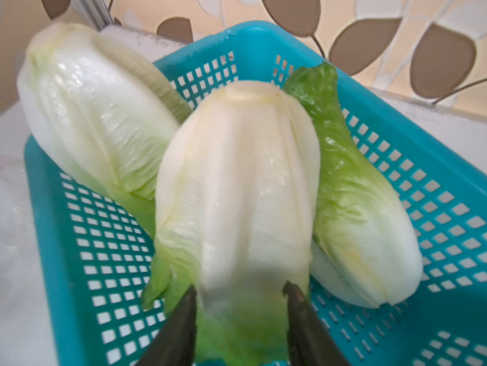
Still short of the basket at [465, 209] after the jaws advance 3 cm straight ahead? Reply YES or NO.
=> YES
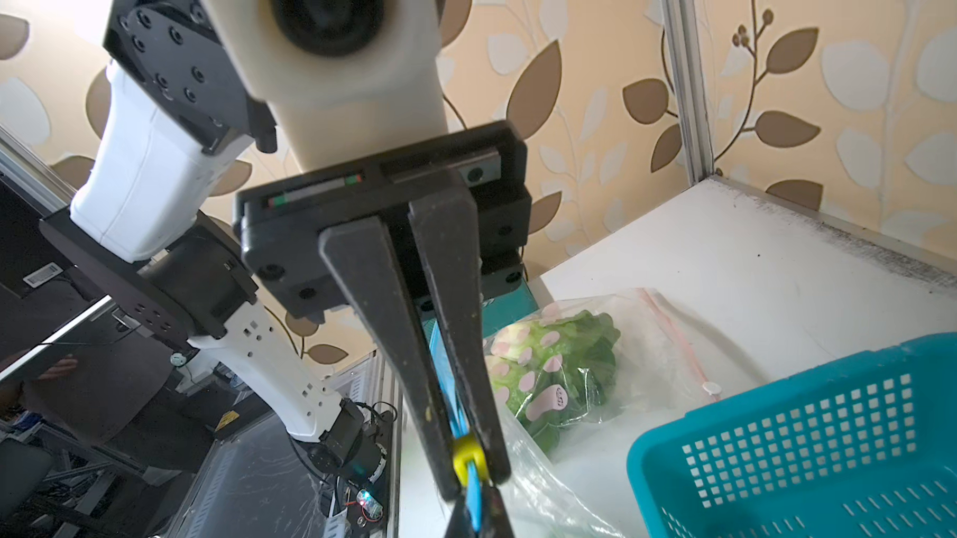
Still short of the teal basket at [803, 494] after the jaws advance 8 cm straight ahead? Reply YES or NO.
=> YES
